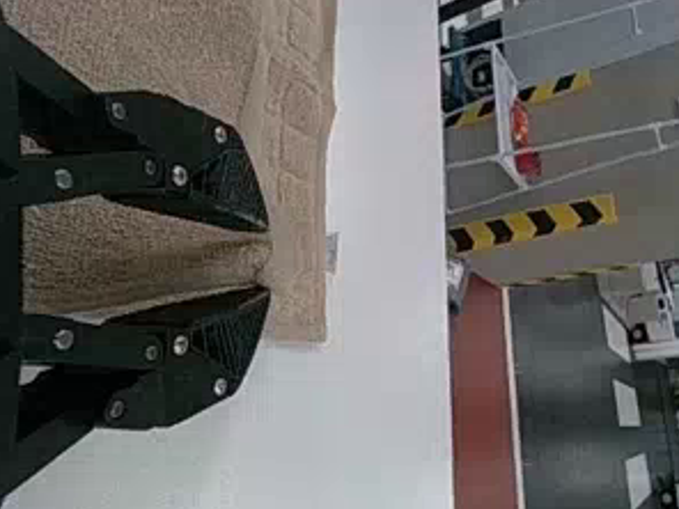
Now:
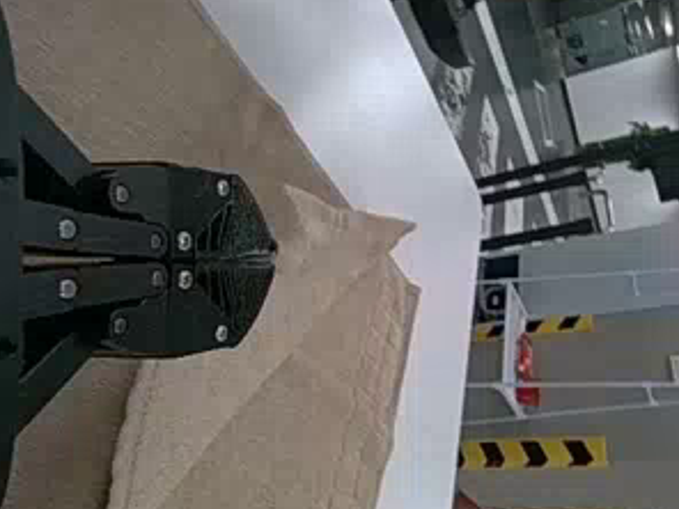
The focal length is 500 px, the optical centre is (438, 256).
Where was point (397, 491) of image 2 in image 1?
[357, 180]
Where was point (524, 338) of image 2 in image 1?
[517, 105]
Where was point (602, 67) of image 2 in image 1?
out of view
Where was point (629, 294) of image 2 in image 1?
[631, 33]
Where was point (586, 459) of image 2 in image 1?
[594, 218]
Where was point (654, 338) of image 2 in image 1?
[660, 79]
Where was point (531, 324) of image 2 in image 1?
[523, 92]
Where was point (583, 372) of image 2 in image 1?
[585, 131]
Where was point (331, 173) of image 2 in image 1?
out of view
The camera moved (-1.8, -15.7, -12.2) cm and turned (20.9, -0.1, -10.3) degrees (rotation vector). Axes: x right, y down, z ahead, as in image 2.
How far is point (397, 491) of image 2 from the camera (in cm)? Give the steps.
In image 1: (357, 180)
Lens distortion: small
With the camera's turn undone = (357, 180) rotated by (-20.9, 0.1, 10.3) degrees = (356, 350)
Disparity in y = 350 - 491 = -141 px
Pixels from centre = 350 - 256 = 94 px
Depth = (focal length · move down - pixels from centre · move ahead) / disparity = (500 · (-15.7) - 94 · (-12.2)) / (-141) = (-7850 - (-1146.8)) / (-141) = -6703.2 / (-141) = 47.5 cm
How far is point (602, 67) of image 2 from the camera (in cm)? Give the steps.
In image 1: out of view, so can't triangulate
Estimated depth ≈ 663.9 cm
